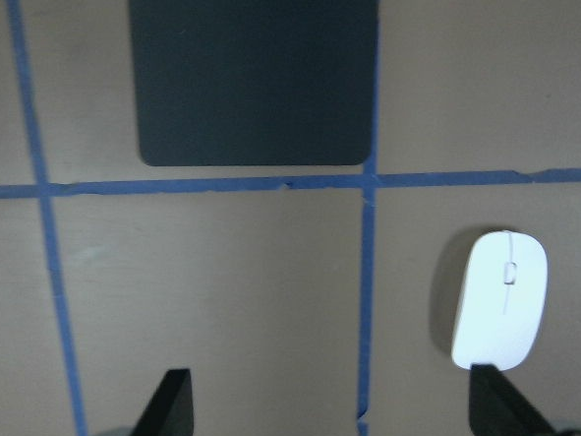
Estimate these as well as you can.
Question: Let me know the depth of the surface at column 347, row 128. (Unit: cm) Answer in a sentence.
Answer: Looking through the camera, the surface at column 347, row 128 is about 31.7 centimeters away.

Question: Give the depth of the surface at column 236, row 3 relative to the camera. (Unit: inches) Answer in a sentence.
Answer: The z-distance from the camera to the surface at column 236, row 3 is 11.7 inches.

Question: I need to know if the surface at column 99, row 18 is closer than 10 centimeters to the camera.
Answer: no

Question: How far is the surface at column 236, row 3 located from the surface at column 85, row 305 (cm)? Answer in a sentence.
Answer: A string stretched from the surface at column 236, row 3 to the surface at column 85, row 305 would measure 25.1 centimeters.

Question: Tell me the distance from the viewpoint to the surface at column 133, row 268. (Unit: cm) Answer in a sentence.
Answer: The surface at column 133, row 268 is at a depth of 35.0 centimeters.

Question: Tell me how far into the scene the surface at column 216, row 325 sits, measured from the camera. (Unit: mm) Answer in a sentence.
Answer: The range from the camera to the surface at column 216, row 325 is 362 millimeters.

